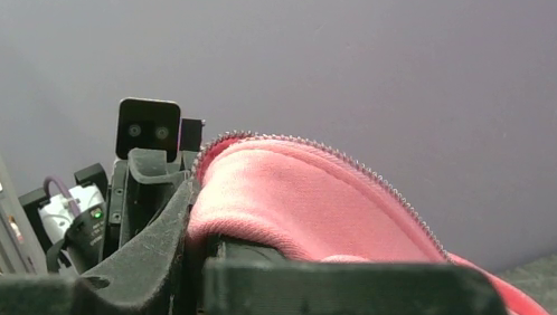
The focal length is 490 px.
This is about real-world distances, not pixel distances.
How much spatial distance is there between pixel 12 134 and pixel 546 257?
2.857 ft

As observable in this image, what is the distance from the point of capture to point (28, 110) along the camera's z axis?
748 millimetres

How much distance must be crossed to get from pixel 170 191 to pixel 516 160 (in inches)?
27.28

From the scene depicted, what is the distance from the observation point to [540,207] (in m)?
0.809

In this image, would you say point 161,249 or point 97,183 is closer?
point 161,249

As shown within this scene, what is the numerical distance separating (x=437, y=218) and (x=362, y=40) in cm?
30.6

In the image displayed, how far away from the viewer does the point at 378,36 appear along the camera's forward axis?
74.1cm

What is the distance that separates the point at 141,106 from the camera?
0.315 metres

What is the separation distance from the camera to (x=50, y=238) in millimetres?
485

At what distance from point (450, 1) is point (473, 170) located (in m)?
0.262

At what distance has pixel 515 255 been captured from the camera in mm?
820

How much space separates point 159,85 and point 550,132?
0.611m

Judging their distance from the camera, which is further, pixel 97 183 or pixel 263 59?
pixel 263 59

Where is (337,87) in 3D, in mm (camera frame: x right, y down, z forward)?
(88, -108, 753)

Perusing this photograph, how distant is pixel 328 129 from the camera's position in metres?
0.765

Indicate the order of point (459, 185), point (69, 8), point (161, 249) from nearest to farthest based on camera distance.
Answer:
point (161, 249) → point (69, 8) → point (459, 185)

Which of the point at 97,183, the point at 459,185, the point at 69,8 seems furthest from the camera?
the point at 459,185

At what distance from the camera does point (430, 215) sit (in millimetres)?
800

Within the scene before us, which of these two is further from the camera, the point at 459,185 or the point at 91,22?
the point at 459,185

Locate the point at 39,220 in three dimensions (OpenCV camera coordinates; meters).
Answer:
(-0.253, 0.067, 0.494)

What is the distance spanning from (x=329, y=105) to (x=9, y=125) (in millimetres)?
518

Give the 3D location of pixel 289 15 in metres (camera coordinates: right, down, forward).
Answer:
(0.015, -0.216, 0.729)

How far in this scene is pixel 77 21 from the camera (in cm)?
72.1
